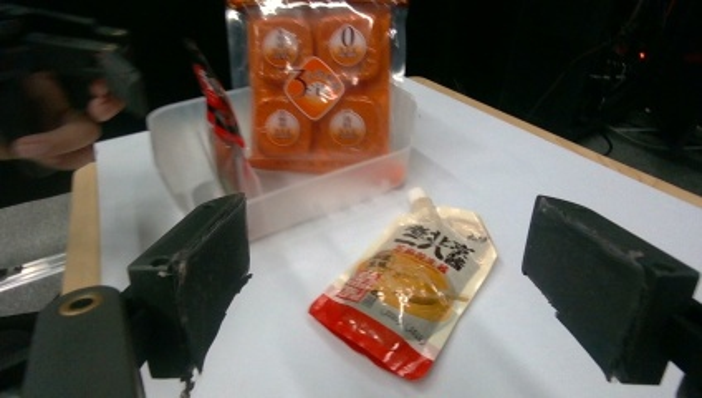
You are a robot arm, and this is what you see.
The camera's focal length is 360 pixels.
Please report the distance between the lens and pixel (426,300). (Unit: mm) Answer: Somewhere near 251mm.
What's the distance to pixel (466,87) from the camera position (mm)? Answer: I'd say 1642mm.
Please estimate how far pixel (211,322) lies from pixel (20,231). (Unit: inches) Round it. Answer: About 70in apart.
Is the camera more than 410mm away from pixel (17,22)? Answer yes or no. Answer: no
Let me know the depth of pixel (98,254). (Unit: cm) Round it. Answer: The depth is 35cm.
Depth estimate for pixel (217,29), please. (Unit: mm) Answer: 1116mm.
